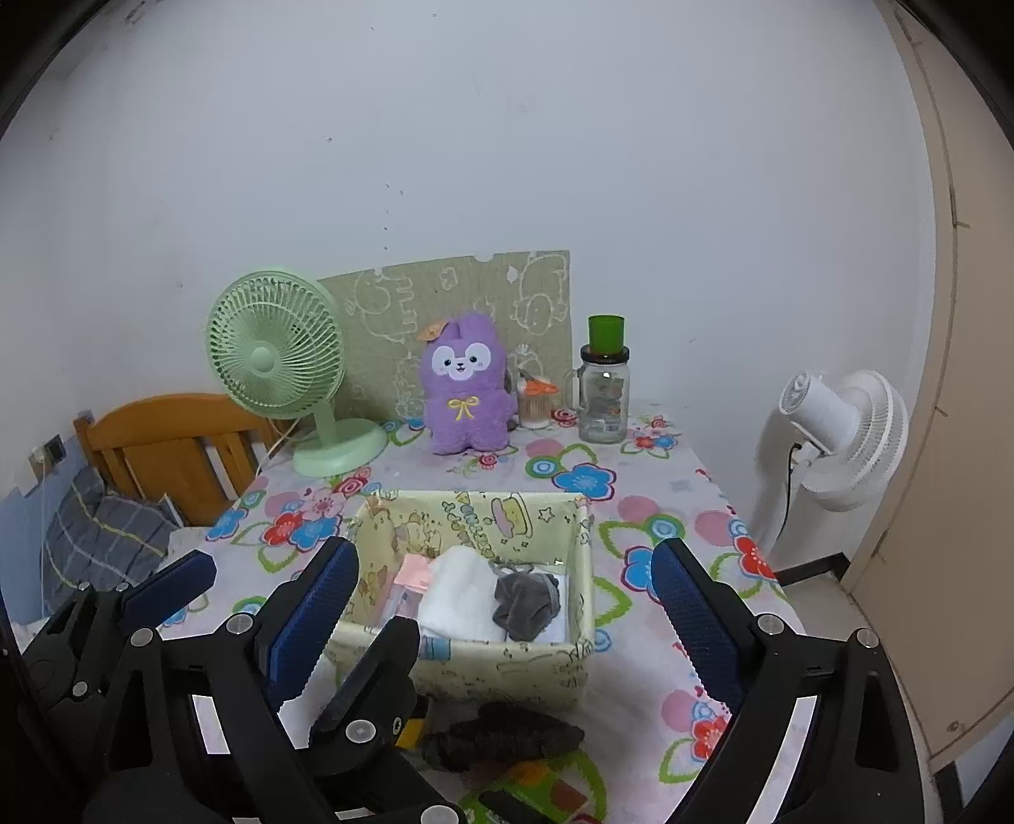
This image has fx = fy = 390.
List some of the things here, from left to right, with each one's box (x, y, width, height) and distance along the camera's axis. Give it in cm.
green desk fan: [207, 271, 180, 206], 41.4 cm
yellow patterned storage box: [325, 491, 269, 218], 33.2 cm
pink cloth: [394, 553, 38, 41], 33.1 cm
white cloth: [417, 545, 89, 96], 28.3 cm
purple plush toy: [420, 313, 97, 141], 56.5 cm
dark gray cloth: [492, 572, 68, 69], 27.2 cm
white cloth: [534, 568, 34, 75], 29.0 cm
glass jar: [567, 345, 63, 99], 54.1 cm

